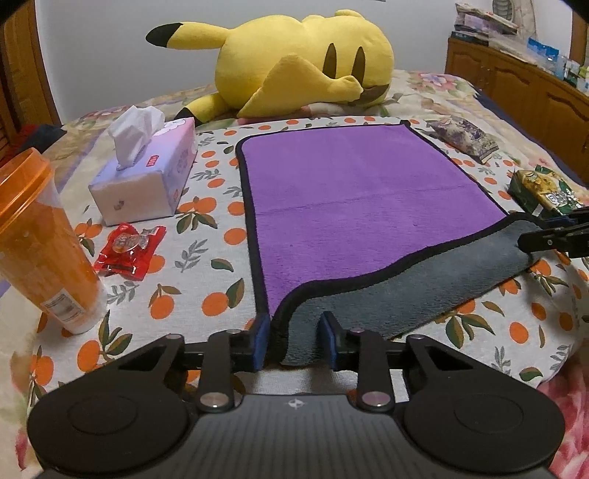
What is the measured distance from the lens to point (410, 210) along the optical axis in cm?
25.8

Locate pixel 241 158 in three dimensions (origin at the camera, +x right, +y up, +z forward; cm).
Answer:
(-7.2, 12.3, 33.0)

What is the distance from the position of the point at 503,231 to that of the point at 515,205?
103mm

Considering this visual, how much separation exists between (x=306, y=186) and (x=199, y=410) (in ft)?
0.841

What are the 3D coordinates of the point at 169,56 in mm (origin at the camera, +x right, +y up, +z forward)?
(-707, 1097, 1093)

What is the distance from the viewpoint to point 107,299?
0.191 meters

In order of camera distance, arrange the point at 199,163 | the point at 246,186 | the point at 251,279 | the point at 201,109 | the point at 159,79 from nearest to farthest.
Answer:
1. the point at 251,279
2. the point at 246,186
3. the point at 199,163
4. the point at 201,109
5. the point at 159,79

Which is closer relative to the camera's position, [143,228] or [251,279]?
[251,279]

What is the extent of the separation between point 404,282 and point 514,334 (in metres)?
0.110

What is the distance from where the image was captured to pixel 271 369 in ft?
0.521

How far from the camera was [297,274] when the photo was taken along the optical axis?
0.206 meters

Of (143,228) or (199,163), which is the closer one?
(143,228)

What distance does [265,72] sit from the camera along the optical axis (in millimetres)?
415

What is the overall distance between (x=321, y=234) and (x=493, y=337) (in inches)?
6.60

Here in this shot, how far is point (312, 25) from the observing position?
16.85 inches

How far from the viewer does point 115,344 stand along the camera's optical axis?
0.165 meters

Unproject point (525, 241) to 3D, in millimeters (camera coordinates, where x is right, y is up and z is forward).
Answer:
(212, 13, 189)

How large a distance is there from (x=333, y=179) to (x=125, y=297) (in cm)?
24.0

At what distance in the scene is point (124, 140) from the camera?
204 millimetres

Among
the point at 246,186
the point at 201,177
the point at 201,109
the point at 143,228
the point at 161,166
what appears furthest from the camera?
the point at 201,109

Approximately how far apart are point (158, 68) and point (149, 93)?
0.165 metres

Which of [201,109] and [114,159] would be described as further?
[201,109]

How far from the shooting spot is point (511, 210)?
0.880ft
